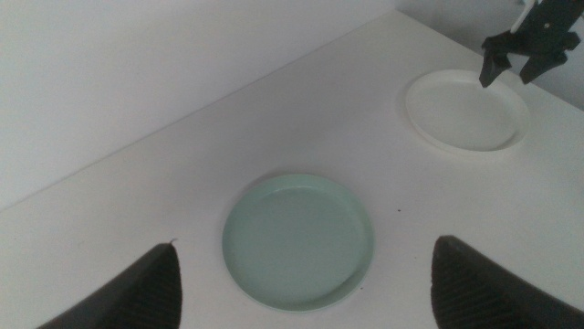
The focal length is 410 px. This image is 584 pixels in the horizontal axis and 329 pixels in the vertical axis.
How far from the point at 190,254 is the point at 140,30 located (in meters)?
0.308

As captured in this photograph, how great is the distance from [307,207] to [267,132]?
17.6cm

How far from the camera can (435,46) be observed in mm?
808

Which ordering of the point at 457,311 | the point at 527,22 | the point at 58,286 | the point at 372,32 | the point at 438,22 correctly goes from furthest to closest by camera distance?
the point at 438,22, the point at 372,32, the point at 527,22, the point at 58,286, the point at 457,311

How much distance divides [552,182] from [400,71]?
314mm

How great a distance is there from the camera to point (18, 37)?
0.471 meters

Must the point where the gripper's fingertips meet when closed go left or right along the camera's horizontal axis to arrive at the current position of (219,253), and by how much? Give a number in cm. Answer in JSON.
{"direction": "left", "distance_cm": 9.6}

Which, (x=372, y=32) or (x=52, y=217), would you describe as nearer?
(x=52, y=217)

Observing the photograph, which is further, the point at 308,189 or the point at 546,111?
the point at 546,111

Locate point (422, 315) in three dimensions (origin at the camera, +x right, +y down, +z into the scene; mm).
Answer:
(148, 171, 470)

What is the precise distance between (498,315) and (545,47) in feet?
1.974

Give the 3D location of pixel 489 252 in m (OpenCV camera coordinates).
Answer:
(0.247, 0.110, 0.519)

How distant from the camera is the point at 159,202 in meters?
0.587

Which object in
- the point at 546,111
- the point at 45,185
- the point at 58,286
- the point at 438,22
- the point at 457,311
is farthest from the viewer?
the point at 438,22

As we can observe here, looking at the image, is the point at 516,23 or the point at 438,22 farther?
the point at 438,22

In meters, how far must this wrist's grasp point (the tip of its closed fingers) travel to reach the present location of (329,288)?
0.389

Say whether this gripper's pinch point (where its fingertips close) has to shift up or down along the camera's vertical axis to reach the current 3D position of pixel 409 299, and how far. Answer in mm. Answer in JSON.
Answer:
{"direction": "down", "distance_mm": 125}

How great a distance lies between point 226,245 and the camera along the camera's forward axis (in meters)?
0.524

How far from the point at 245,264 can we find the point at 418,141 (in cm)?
33.0

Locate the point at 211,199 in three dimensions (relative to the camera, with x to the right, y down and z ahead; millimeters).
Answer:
(-115, 50, 590)

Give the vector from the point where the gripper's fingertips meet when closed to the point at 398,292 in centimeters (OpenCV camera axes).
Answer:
(12.2, 12.0, 36.9)

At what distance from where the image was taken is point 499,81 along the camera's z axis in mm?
699

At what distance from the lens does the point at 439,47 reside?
80.3cm

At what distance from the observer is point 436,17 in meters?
0.958

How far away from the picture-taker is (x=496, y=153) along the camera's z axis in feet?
1.990

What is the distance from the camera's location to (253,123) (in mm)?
702

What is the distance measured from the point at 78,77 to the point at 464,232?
21.37 inches
